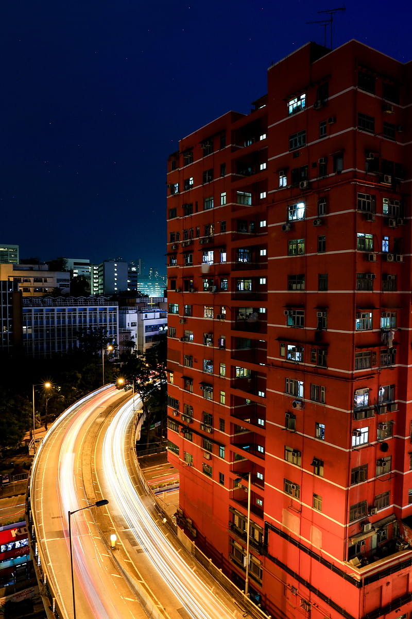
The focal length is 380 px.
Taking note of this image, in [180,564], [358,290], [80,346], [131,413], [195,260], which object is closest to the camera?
[358,290]

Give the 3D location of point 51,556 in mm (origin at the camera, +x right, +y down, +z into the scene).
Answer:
(-10732, 17146, 26312)

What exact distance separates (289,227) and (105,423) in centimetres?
3734

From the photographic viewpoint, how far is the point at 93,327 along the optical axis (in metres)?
76.7

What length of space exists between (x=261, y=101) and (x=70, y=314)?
5623cm

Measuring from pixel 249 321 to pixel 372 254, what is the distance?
1172 centimetres

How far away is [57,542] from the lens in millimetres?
27672

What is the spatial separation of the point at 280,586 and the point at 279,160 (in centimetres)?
2818

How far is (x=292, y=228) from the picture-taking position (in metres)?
24.0

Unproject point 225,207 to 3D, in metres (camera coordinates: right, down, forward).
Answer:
(1.60, -8.19, 30.44)

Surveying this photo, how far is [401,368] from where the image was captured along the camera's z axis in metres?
22.9

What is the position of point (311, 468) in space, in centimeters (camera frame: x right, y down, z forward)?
(635, 955, 2281)

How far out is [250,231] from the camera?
3102 cm

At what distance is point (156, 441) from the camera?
190 feet

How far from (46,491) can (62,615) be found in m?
13.8

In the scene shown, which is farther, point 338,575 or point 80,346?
point 80,346

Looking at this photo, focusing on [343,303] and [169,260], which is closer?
[343,303]

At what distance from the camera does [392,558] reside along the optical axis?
2166 cm

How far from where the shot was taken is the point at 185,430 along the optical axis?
3488 cm

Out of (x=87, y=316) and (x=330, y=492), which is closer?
(x=330, y=492)

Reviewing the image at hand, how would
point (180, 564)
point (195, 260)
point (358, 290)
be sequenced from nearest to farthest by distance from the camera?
point (358, 290), point (180, 564), point (195, 260)

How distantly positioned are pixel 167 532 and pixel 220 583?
6.34 meters

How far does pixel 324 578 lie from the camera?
72.1 feet
